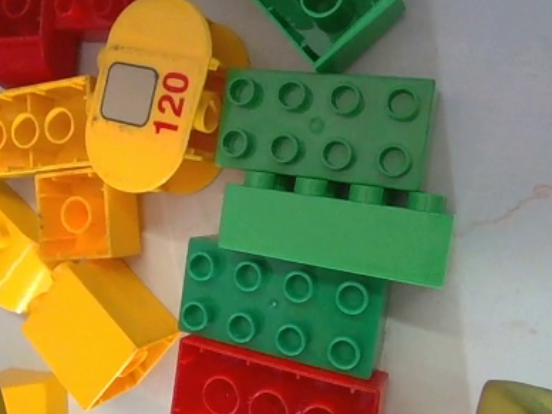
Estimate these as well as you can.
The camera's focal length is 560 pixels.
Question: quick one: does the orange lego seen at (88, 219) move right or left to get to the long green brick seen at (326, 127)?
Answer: right

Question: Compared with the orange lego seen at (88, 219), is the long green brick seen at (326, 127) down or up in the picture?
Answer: up

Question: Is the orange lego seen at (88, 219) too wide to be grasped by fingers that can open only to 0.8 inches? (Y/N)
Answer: Y

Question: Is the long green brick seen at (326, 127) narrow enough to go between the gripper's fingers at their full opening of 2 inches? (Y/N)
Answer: Y

